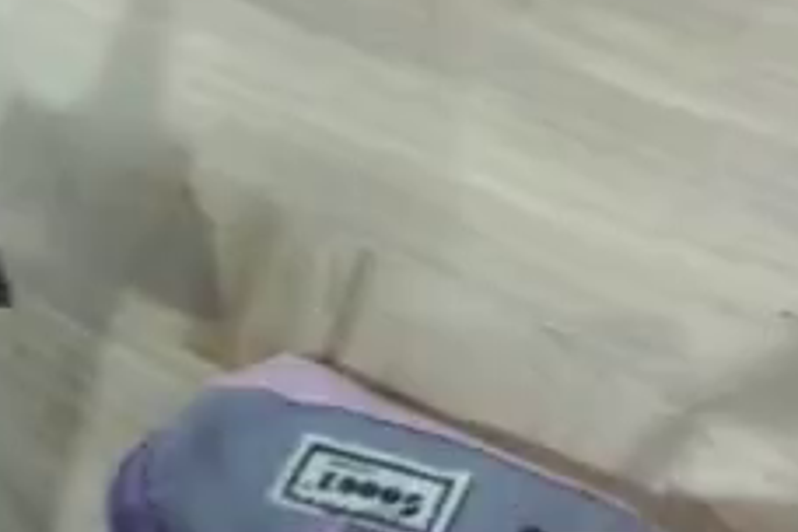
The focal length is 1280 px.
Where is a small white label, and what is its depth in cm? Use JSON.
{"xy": [348, 481], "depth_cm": 27.6}
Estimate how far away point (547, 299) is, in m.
0.312
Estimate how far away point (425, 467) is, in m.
0.278
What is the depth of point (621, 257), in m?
0.305
